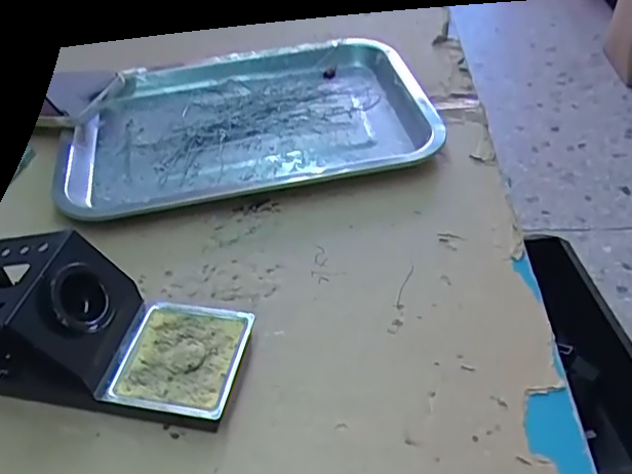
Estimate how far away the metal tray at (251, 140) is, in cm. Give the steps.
Edges: (53, 177), (436, 108)
True span ≈ 34.4 cm
Span in pixels = sqrt((436 - 53)^2 + (177 - 108)^2) = 389 px
Focal length ≈ 590 px
Depth = focal length * true span / span in pixels = 590 * 34.4 / 389 = 52.2 cm
